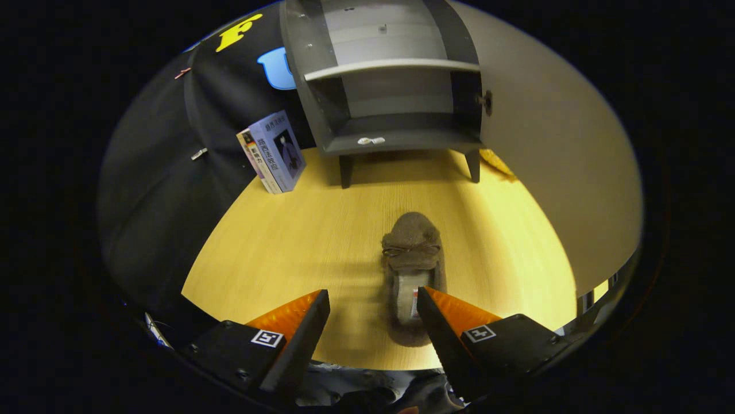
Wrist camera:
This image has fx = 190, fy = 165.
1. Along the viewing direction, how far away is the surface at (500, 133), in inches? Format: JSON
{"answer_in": 8.7}
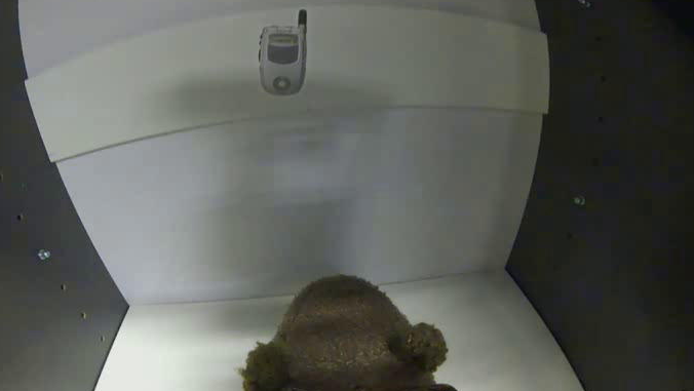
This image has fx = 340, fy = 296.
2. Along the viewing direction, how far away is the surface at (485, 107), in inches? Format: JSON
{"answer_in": 8.2}
